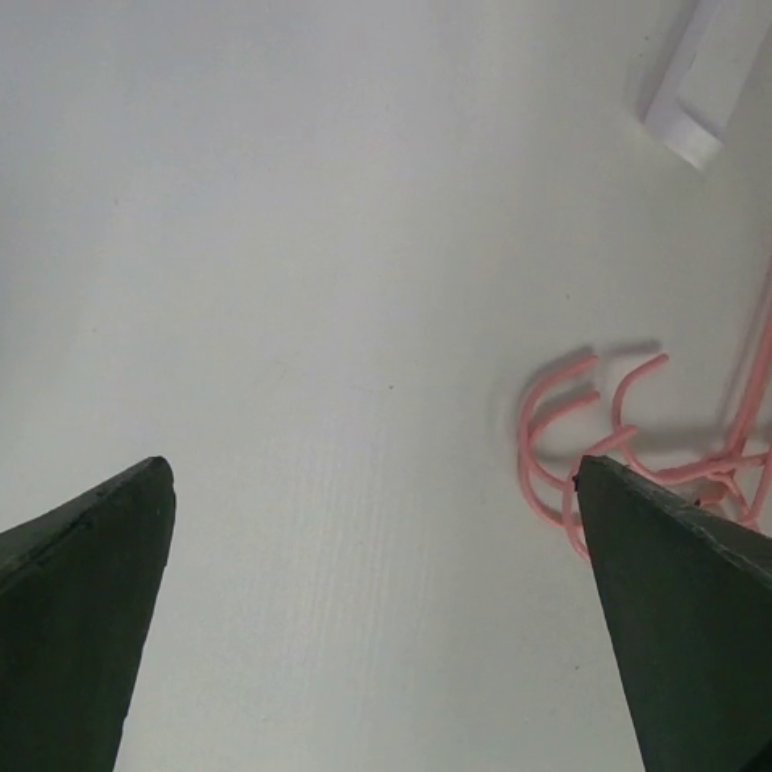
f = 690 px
In the photo, the hooks at (623, 435) is found to the right of the gripper.
From where the picture was taken, the hooks at (623, 435) is about 0.311 m away.
